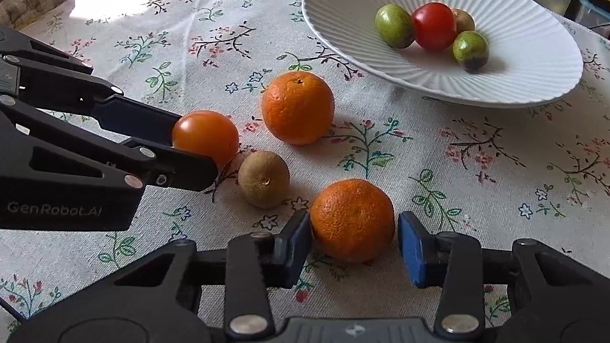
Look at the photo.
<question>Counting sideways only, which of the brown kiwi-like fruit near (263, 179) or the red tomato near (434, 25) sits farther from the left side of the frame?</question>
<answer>the red tomato</answer>
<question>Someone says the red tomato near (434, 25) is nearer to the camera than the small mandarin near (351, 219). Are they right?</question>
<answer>no</answer>
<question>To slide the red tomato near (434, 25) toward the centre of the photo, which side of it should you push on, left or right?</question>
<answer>right</answer>
